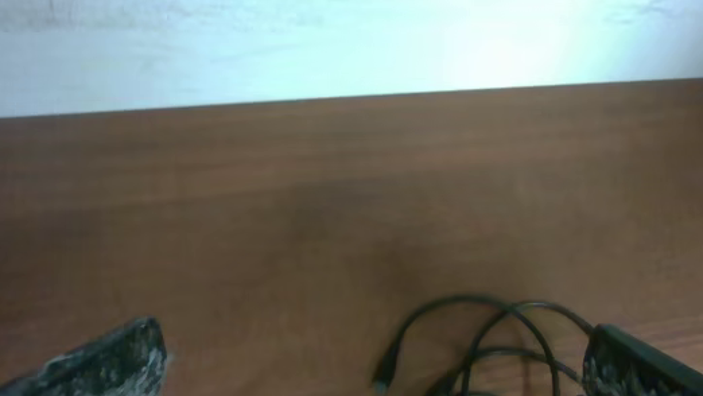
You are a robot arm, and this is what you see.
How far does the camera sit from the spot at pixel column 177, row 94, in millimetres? Roughly 572 mm from the viewpoint.
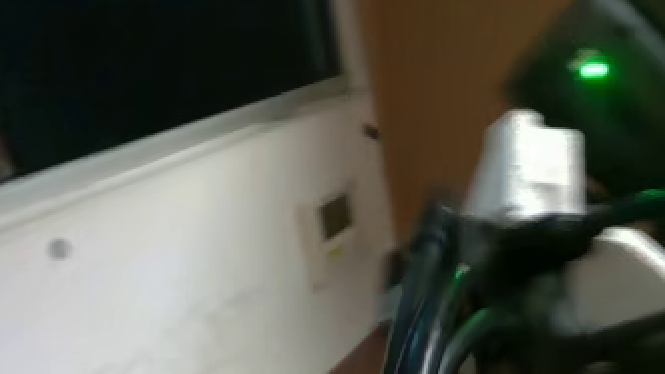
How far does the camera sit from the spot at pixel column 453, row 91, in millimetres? Roughly 984 mm from the viewpoint.
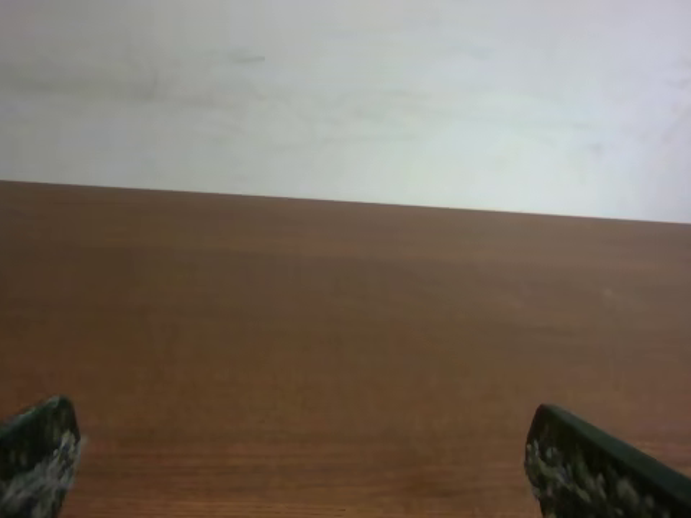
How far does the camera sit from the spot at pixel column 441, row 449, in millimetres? Roughly 302 mm from the viewpoint.
